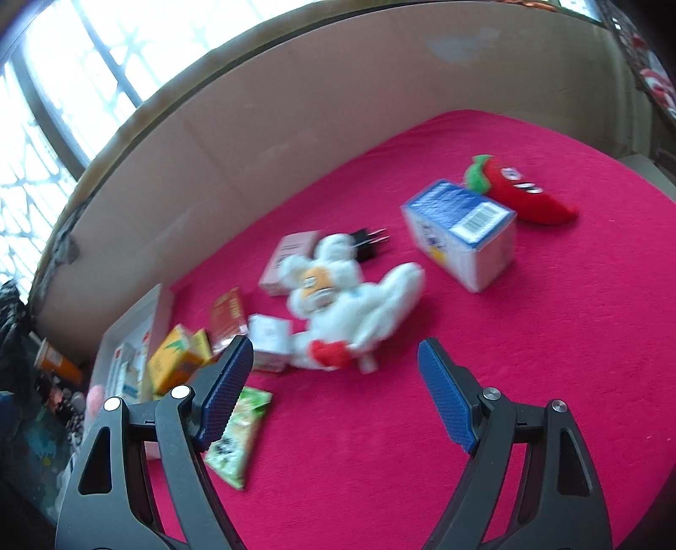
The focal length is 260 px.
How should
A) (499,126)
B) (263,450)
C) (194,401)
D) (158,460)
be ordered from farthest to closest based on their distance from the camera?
(499,126) > (158,460) > (263,450) > (194,401)

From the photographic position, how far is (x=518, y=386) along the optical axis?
129 mm

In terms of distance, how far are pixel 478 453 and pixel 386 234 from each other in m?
0.244

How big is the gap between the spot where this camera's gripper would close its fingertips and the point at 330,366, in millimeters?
58

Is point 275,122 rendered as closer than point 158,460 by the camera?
No

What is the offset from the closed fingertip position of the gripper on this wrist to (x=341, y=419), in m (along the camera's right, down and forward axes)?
(0.004, 0.068, 0.044)

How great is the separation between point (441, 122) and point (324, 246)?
37.4 cm

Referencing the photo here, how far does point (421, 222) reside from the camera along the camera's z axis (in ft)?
0.642

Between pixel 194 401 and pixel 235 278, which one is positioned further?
pixel 235 278

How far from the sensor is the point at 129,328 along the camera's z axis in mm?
423

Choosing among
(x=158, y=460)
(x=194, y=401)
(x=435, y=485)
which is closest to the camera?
(x=194, y=401)

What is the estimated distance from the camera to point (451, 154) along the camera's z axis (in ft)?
1.030

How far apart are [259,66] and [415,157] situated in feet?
0.929

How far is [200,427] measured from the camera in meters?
0.061

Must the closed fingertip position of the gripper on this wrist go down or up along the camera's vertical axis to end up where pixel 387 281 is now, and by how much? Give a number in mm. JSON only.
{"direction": "up", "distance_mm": 34}

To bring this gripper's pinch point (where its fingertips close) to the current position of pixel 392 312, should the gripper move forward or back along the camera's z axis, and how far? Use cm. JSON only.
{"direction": "forward", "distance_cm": 5.0}

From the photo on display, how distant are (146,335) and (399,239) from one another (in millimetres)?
458

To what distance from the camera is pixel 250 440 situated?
0.183 m

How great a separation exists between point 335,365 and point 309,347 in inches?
1.04

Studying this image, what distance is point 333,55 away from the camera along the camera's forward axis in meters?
0.307

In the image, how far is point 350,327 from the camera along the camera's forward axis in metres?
0.178

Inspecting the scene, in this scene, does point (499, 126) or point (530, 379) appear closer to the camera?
point (530, 379)

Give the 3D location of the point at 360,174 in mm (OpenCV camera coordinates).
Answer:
(40, -160, 383)

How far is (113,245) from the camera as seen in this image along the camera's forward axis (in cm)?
36.8

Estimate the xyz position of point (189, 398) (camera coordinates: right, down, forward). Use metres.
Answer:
(-0.046, 0.039, 0.068)

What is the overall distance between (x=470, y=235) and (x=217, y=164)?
0.384 meters

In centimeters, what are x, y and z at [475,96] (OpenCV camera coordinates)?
(30.2, -39.1, 39.9)
